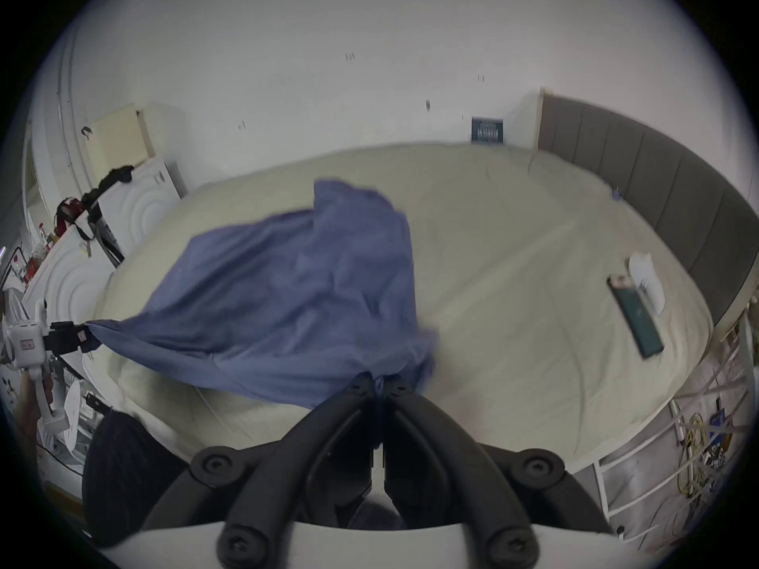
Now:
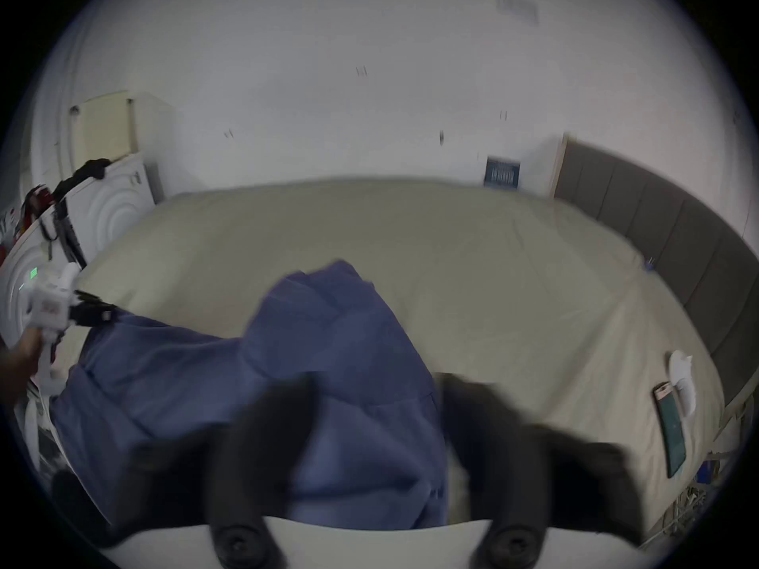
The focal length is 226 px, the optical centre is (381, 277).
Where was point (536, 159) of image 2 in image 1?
[518, 116]
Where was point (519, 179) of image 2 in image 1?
[504, 134]
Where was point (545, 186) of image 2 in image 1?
[528, 140]
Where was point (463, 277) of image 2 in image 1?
[437, 199]
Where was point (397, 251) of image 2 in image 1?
[392, 189]
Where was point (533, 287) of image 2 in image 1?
[491, 202]
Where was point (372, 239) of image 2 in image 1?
[375, 185]
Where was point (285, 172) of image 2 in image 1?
[297, 151]
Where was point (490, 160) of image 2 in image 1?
[474, 120]
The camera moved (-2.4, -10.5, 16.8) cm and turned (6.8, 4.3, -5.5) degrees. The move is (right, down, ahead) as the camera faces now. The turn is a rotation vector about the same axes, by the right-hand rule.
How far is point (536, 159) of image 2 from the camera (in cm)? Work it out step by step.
Same point in image 1: (518, 116)
Lens distortion: too large to triangulate
Depth ≈ 82.0 cm
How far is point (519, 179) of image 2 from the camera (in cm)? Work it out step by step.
Same point in image 1: (504, 134)
Lens distortion: too large to triangulate
Depth ≈ 88.8 cm
